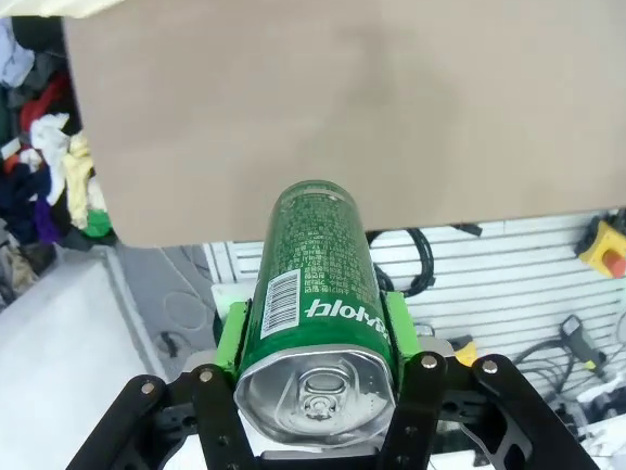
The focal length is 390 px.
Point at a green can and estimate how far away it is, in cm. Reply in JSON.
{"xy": [315, 385], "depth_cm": 10.4}
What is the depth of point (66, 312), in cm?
141.9
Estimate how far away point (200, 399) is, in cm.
9.3
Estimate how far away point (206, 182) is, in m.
0.501
